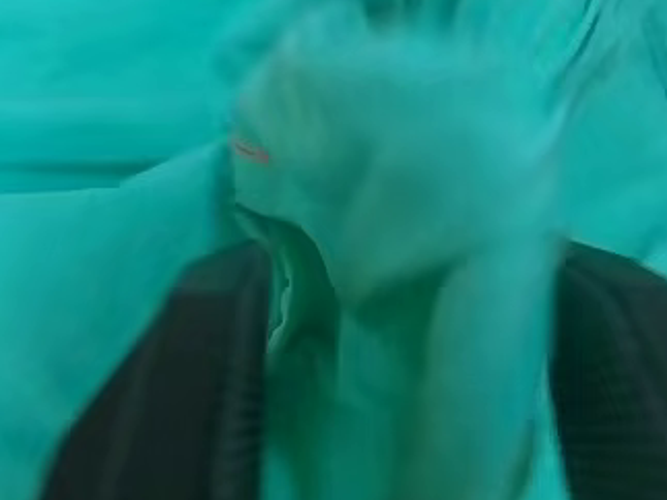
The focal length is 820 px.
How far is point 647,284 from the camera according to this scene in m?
0.078

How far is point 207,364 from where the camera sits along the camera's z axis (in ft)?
0.236

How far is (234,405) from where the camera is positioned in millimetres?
72

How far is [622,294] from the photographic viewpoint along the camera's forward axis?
3.03 inches
